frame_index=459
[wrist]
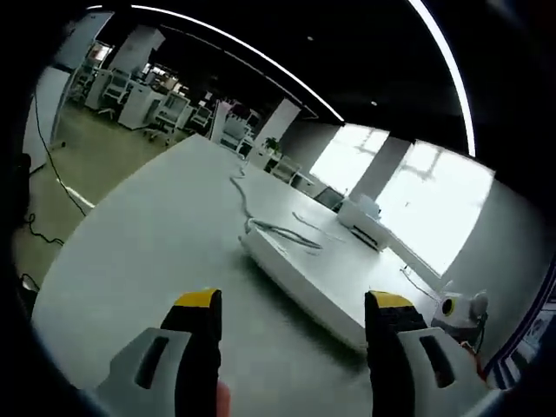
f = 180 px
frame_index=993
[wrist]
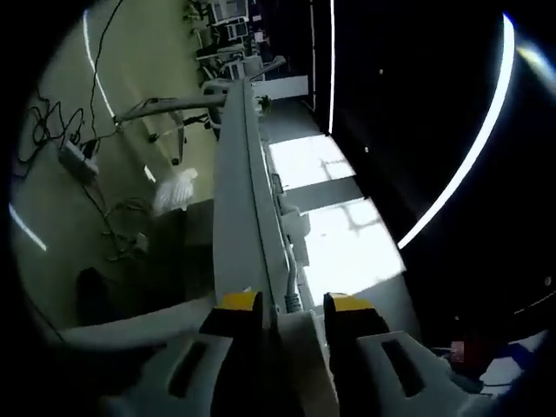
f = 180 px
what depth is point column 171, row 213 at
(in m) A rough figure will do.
about 1.1 m
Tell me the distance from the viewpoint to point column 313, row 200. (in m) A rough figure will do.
about 3.8 m
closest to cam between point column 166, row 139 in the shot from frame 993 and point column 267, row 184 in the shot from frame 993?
point column 267, row 184 in the shot from frame 993
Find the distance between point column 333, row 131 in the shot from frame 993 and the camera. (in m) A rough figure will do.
about 4.8 m
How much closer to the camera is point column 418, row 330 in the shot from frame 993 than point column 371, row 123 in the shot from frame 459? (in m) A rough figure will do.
1.6 m
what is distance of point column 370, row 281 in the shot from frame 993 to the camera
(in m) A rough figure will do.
about 2.8 m
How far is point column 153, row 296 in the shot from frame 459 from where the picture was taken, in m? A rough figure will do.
about 0.1 m
